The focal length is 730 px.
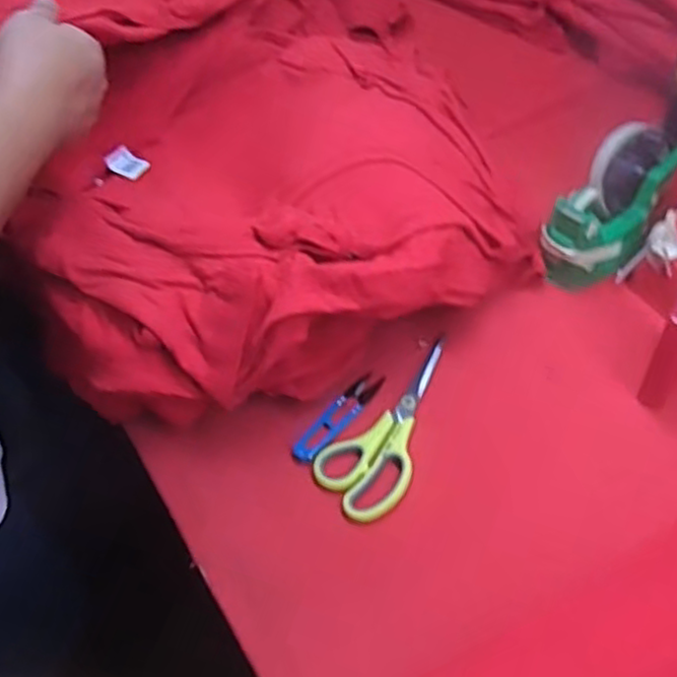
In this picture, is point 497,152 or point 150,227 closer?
point 150,227

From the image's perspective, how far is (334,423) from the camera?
1.951 feet

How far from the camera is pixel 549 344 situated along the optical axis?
62.4cm

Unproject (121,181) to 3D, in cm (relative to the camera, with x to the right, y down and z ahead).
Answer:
(-21.0, -15.0, 72.4)

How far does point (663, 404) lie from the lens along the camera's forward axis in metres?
0.571

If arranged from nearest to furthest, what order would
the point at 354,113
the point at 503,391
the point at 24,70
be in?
the point at 24,70 → the point at 503,391 → the point at 354,113

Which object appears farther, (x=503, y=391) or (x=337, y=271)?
(x=503, y=391)

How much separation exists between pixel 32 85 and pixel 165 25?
0.837 ft

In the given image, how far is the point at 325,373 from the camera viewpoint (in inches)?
23.55

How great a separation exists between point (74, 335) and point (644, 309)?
0.484 metres

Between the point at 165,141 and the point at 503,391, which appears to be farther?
the point at 165,141

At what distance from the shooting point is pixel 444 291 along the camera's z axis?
0.580 m

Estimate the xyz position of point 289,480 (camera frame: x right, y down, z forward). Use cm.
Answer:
(-3.8, 11.3, 56.6)

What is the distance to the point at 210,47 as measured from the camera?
2.597 ft

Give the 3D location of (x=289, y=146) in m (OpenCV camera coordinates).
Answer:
(-0.045, -0.178, 0.704)

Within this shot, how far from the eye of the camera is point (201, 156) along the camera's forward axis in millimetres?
733

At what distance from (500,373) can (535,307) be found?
75 mm

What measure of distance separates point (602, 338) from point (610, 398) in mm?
58

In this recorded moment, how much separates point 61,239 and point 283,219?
0.637 feet

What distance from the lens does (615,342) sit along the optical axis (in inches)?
24.22

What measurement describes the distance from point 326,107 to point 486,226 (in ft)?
0.692

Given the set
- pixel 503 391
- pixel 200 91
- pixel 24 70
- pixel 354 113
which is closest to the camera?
pixel 24 70

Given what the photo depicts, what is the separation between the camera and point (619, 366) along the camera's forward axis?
0.600 m
